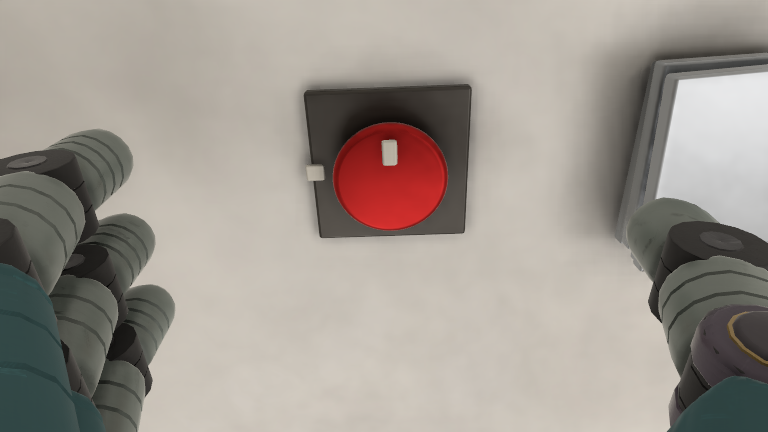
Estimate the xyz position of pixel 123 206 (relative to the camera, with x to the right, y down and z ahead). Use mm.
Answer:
(-162, -6, 294)

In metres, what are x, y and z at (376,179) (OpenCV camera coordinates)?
(-0.004, -0.020, 0.259)

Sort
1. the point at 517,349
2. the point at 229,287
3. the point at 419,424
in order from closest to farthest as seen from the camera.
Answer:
the point at 229,287
the point at 517,349
the point at 419,424

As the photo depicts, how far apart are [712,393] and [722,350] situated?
0.042 feet

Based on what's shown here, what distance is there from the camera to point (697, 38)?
0.251m

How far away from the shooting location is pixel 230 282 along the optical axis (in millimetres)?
321

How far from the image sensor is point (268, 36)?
249 millimetres

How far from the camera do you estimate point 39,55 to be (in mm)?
253

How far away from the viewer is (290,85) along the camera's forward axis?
10.27 inches

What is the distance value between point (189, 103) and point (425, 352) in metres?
0.232

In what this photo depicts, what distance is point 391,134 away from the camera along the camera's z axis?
0.810ft

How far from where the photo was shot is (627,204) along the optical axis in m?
0.286

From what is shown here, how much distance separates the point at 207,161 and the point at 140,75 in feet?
0.187

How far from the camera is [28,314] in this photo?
0.088 meters

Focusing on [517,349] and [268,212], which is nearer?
[268,212]

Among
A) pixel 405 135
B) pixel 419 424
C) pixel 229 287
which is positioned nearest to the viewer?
pixel 405 135

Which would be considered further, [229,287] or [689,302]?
[229,287]

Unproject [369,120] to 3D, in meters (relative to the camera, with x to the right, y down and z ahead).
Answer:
(-0.008, -0.053, 0.264)

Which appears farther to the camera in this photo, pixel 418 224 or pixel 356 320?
pixel 356 320

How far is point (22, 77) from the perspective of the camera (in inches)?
10.17

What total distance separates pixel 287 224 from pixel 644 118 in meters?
0.218

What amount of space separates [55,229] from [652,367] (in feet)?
1.274

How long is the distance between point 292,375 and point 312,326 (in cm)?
5.1
